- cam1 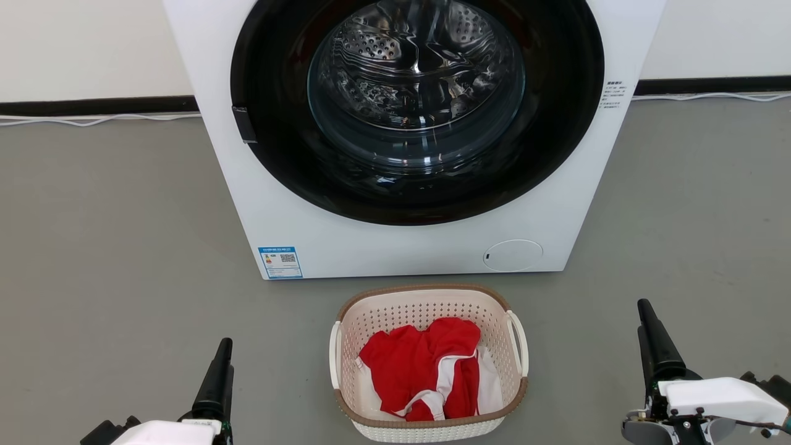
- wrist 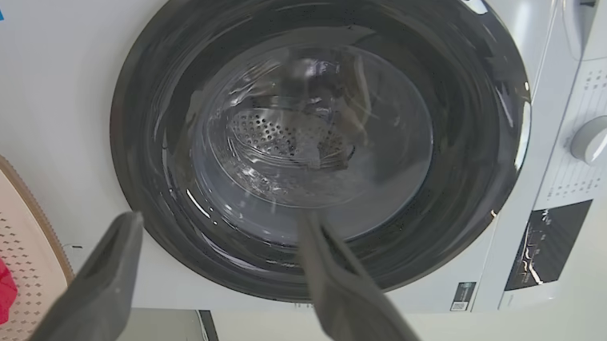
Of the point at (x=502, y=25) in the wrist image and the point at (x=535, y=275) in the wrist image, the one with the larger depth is the point at (x=535, y=275) in the wrist image.
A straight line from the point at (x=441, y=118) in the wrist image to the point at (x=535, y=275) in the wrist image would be 36.1 centimeters long.
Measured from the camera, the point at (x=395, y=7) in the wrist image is 42.4 centimeters away.
